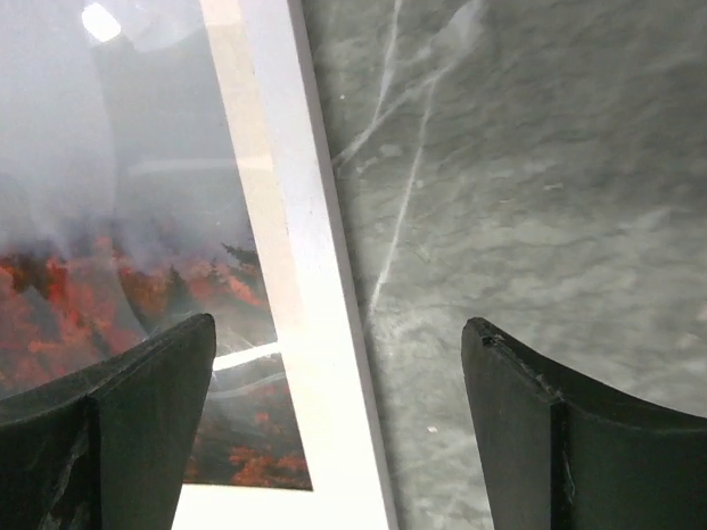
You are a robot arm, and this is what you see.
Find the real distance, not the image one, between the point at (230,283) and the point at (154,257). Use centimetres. 4.4 cm
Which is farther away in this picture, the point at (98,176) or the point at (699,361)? The point at (98,176)
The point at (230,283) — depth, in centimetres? 24.4 cm
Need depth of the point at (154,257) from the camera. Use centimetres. 25.2 cm
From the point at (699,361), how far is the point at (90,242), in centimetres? 29.3 cm
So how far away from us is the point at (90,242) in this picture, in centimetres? 26.1 cm
